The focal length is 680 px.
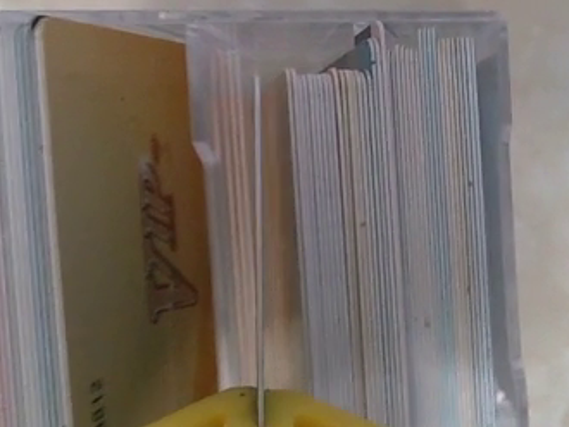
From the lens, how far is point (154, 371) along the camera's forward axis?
0.117 meters

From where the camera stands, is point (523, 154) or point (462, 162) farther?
point (523, 154)

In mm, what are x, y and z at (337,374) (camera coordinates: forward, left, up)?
(124, -9, -29)

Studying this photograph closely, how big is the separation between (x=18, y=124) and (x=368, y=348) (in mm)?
72

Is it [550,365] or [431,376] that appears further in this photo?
[550,365]

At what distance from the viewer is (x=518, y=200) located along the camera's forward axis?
195 millimetres

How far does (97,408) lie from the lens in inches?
3.98

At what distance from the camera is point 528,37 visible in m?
0.191

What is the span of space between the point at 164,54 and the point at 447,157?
0.056 meters

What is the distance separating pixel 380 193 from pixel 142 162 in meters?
0.043

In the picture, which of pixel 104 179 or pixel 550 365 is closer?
pixel 104 179

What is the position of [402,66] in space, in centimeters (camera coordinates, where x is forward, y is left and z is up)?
(12.5, -2.2, 2.7)

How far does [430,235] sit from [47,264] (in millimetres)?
70

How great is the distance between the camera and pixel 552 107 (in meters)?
0.194

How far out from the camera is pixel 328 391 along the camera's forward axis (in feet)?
0.403

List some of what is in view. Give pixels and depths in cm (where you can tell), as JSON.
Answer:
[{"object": "clear plastic rack", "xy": [509, 266]}, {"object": "tan-orange card", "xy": [130, 266], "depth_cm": 11.1}]

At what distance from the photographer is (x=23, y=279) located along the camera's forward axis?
95mm

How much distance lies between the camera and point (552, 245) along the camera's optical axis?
0.648 feet
